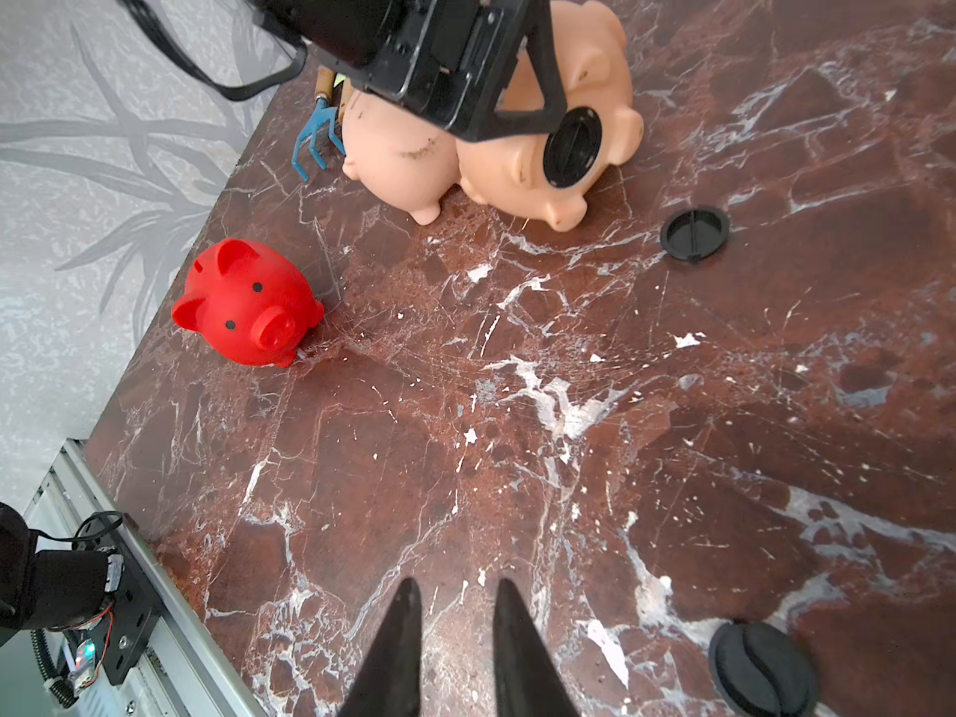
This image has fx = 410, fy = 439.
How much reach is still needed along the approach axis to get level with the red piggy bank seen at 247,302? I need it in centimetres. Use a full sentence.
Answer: Ignoring sideways offset, the red piggy bank seen at 247,302 is ahead of the fingertips along the tool axis by 25.7 cm.
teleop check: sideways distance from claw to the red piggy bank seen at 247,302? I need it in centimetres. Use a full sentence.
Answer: Compared with the fingertips, the red piggy bank seen at 247,302 sits off to the side by 17.2 cm left.
